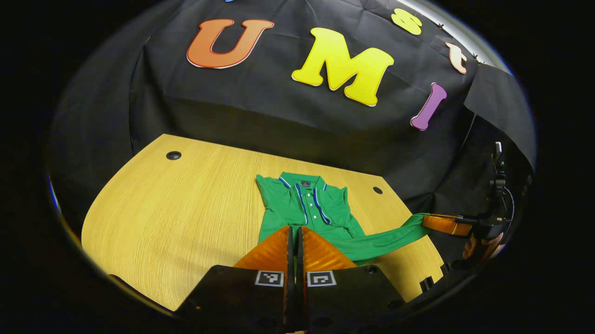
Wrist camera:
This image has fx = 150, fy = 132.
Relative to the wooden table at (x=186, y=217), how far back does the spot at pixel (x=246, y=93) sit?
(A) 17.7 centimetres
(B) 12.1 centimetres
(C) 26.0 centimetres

A

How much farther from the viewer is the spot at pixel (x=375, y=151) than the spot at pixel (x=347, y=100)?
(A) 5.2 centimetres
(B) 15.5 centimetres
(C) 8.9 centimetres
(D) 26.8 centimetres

B

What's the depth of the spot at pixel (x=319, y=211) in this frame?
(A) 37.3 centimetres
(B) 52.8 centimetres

A

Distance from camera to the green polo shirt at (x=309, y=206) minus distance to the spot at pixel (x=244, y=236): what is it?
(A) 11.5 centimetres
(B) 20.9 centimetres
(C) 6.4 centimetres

A

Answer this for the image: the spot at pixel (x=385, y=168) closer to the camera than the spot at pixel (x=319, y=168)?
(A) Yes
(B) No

B

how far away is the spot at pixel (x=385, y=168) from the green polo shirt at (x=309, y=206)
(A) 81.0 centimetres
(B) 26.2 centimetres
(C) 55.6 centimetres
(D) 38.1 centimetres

C

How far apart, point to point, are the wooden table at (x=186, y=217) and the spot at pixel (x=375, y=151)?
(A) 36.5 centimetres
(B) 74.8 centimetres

B

